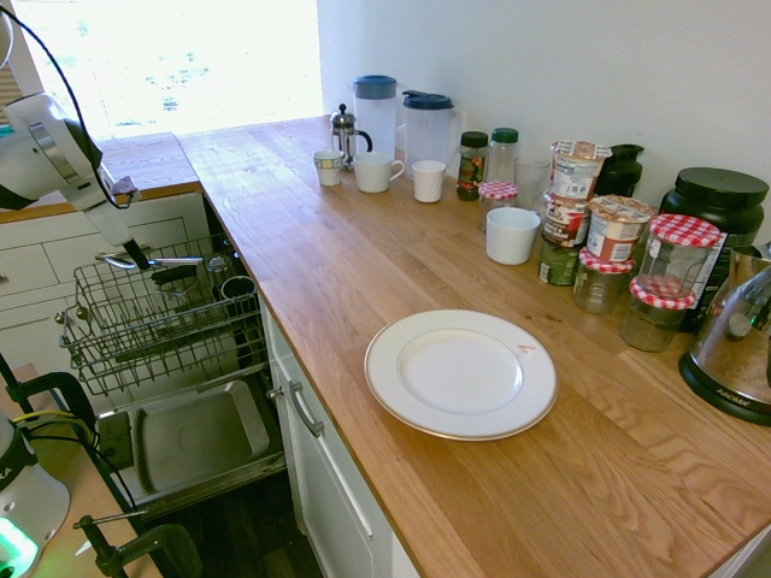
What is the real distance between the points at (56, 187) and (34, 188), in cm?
3.1
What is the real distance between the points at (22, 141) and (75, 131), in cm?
7.1
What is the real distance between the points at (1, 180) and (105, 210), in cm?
15.1
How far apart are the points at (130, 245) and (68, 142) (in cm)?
25.8
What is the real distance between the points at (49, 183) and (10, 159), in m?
0.06
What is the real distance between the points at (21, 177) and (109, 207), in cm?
13.6
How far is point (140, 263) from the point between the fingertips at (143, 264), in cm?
1.4
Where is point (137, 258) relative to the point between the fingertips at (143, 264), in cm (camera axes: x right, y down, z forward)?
0.0, -1.1, -2.3
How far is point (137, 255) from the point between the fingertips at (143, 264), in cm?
3.0
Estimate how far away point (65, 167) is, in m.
0.72
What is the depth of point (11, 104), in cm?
73.3
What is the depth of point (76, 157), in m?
0.72
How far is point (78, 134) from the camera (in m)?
0.72
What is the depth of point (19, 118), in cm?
73.9
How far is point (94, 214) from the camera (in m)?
0.81
